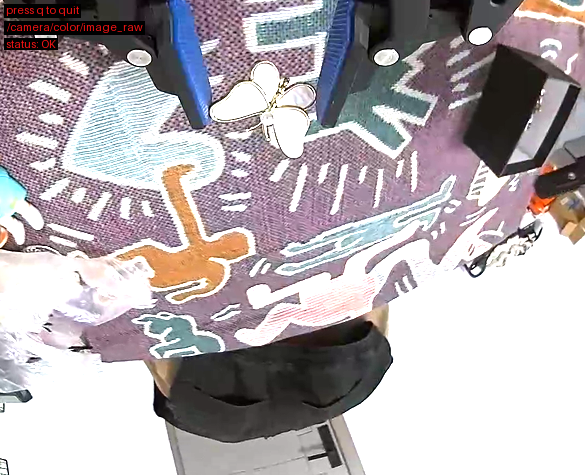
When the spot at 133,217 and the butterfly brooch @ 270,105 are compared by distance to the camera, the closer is the butterfly brooch @ 270,105.
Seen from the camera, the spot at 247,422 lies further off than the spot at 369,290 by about 11.3 centimeters.
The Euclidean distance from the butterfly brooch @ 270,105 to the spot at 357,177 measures 18.2 centimeters.
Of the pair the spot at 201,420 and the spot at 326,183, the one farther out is the spot at 201,420.
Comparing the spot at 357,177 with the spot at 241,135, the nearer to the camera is the spot at 241,135.
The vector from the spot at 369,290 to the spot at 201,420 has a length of 41.8 centimeters.
